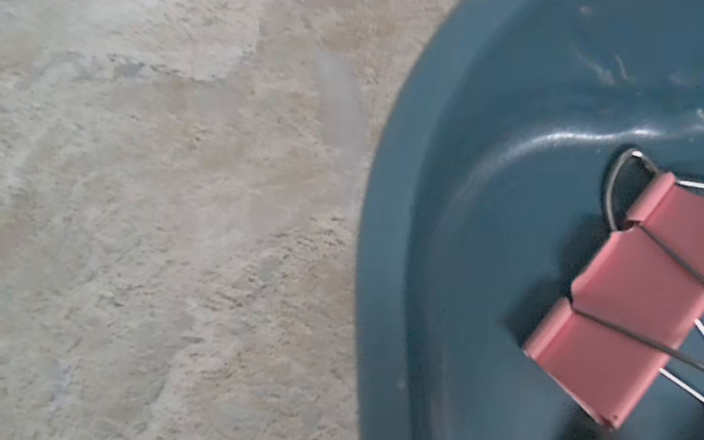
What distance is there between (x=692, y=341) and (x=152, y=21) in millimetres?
131

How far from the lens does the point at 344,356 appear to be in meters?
0.128

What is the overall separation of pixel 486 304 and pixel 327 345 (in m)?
0.035

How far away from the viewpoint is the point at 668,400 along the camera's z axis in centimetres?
12.0

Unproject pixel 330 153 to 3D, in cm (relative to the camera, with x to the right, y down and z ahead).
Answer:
(-0.3, -1.3, 13.0)

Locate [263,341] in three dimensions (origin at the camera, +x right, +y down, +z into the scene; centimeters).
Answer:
(-1.6, 2.4, 12.9)

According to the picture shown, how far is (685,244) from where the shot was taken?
115mm

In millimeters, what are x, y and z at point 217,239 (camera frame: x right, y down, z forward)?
(-25, 4, 131)

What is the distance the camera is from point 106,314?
0.131 meters

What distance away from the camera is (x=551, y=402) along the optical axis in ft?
0.403

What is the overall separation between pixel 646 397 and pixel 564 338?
0.075ft

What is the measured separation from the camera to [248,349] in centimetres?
12.9

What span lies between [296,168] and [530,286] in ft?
0.183

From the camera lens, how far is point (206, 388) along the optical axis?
5.09 inches

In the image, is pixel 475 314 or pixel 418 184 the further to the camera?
pixel 475 314

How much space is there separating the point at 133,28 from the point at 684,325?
0.123m

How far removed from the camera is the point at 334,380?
0.128 meters

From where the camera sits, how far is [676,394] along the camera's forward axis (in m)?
0.120

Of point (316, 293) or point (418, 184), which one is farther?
point (316, 293)

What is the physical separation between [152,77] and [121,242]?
0.104 feet
